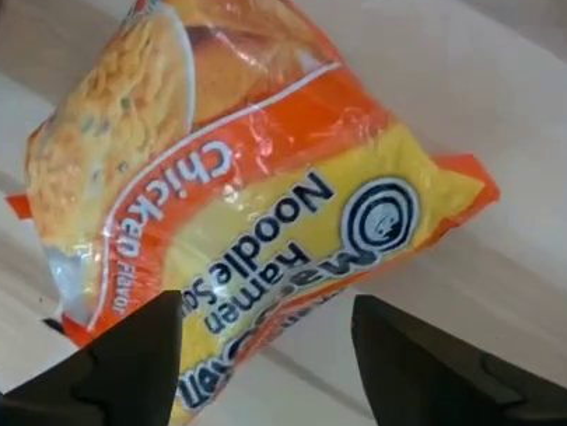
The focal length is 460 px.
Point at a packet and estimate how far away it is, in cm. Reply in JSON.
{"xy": [234, 185], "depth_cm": 11.4}
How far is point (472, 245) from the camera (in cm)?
14.6
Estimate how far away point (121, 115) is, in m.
0.125
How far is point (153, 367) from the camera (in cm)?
7.9
